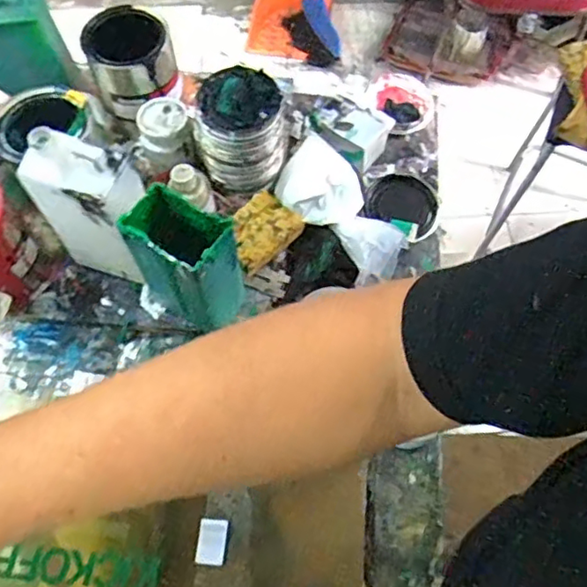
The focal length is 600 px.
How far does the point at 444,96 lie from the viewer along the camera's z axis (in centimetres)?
192.7

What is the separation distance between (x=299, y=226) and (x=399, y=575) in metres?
0.39

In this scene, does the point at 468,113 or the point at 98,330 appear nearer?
the point at 98,330

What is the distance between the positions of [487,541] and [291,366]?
43.7 centimetres

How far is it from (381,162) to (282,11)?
4.889 feet

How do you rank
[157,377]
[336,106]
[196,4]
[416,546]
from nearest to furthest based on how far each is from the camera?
[157,377] < [416,546] < [336,106] < [196,4]

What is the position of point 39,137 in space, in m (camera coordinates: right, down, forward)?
(-0.238, -0.148, 0.560)

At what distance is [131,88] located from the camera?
74.1 centimetres

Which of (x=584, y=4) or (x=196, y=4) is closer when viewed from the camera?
(x=584, y=4)

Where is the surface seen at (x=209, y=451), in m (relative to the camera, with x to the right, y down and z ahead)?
(-0.040, 0.075, 0.310)

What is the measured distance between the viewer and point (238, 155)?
0.71m

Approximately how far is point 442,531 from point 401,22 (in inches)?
68.43

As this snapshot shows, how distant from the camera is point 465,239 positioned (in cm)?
179.8

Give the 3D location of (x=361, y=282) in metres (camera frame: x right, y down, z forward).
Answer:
(0.085, -0.017, 0.746)

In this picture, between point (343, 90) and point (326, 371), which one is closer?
point (326, 371)

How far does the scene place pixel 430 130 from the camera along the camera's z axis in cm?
84.7

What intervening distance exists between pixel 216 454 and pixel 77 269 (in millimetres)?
512

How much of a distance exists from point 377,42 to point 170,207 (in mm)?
1690

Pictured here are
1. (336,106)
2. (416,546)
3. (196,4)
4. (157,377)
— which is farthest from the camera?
(196,4)

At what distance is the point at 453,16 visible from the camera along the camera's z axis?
1.88 meters

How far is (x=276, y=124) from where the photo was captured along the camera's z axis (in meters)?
0.68

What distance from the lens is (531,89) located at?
1946mm

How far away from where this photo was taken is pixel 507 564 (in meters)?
0.63
